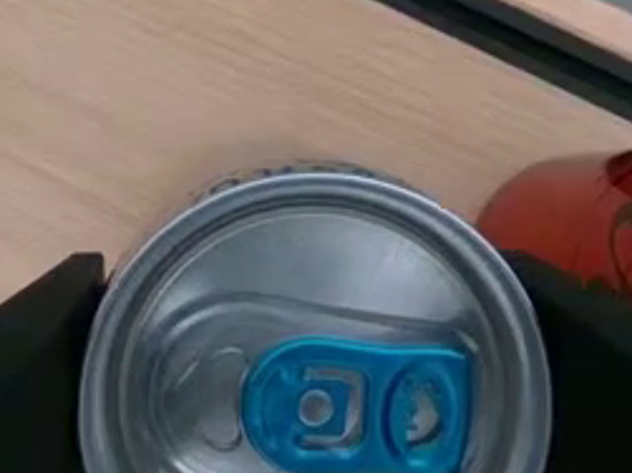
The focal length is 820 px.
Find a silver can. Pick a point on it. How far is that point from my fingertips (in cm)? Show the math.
Where the fingertips would meet: pixel (313, 283), depth ≈ 10.9 cm
Silver can: pixel (316, 413), depth ≈ 8.6 cm
Ahead = object depth - fingertip depth = 8.6 - 10.9 = -2.3 cm
Right of the fingertips ≈ -0.2 cm
Down from the fingertips ≈ 1.0 cm
Straight-line distance = √(ahead² + right² + down²) = √((-2.3)² + (-0.2)² + 1.0²) = 2.5 cm
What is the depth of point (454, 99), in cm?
22.7
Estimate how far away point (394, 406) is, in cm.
8.5
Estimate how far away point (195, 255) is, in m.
0.09
